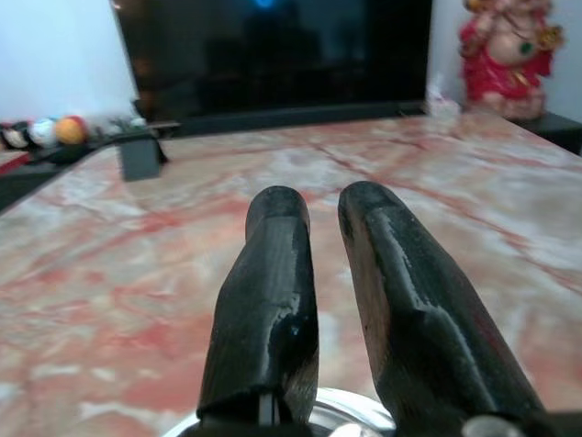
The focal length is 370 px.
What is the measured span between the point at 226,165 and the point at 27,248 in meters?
0.32

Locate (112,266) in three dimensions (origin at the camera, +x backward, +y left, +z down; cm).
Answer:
(-40.6, 19.9, 5.3)

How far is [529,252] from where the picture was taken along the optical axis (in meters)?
0.35

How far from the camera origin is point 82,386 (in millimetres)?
269

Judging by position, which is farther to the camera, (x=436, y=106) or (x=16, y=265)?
(x=436, y=106)

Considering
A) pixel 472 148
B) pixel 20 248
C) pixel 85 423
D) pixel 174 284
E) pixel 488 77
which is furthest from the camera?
pixel 488 77

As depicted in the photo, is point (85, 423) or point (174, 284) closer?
point (85, 423)

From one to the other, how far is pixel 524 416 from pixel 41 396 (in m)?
0.32

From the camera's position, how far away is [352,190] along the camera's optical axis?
102mm

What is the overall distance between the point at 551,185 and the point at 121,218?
575 mm

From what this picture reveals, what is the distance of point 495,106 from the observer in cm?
124.8

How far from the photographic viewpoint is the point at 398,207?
0.09 m

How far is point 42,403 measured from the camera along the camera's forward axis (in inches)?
10.25

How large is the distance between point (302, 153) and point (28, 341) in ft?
1.59

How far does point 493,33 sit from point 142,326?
1369 millimetres

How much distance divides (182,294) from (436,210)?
30.5 centimetres

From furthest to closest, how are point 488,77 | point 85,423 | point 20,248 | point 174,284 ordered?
point 488,77 → point 20,248 → point 174,284 → point 85,423

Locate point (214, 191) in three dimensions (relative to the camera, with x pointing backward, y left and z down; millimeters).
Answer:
(-558, 118, -41)

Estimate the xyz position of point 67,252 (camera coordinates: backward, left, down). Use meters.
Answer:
(-0.445, 0.274, 0.041)

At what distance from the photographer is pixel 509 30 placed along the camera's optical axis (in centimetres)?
117.7

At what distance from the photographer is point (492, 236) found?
38.4cm

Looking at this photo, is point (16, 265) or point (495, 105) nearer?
point (16, 265)

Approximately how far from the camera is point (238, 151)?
723 millimetres
